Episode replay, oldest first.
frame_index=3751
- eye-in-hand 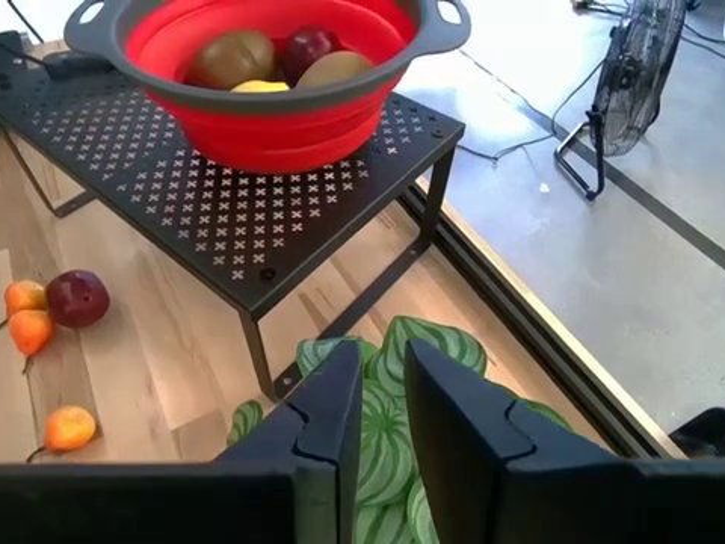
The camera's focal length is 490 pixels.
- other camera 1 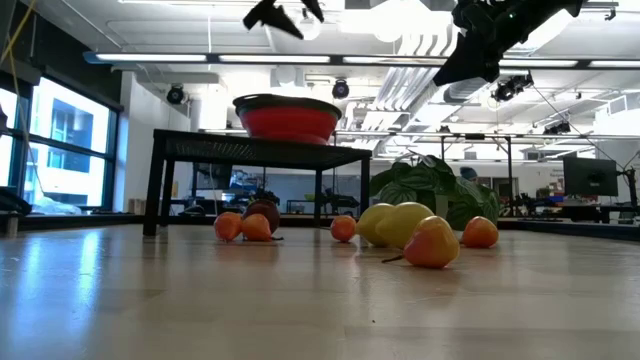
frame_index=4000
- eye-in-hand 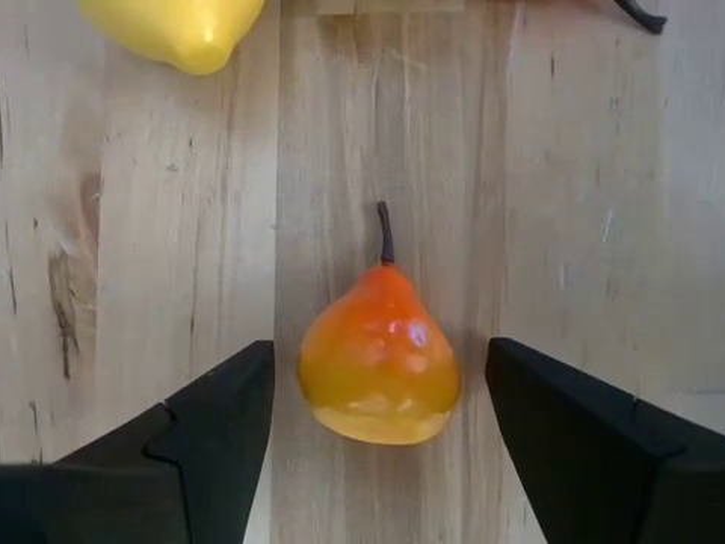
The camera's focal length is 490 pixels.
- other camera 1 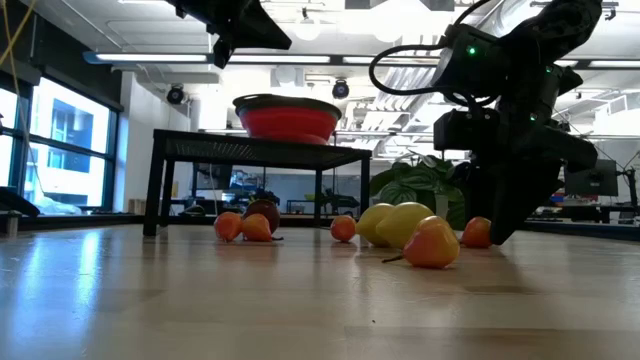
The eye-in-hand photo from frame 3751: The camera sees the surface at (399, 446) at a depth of 0.22 m.
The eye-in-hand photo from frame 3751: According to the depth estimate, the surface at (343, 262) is 0.46 m from the camera.
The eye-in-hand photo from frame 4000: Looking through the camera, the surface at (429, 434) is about 0.09 m away.
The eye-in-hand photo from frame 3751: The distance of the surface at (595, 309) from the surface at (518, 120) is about 0.95 m.
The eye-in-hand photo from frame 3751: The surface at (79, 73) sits 0.40 m from the camera.
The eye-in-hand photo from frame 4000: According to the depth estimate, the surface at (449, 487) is 0.11 m from the camera.
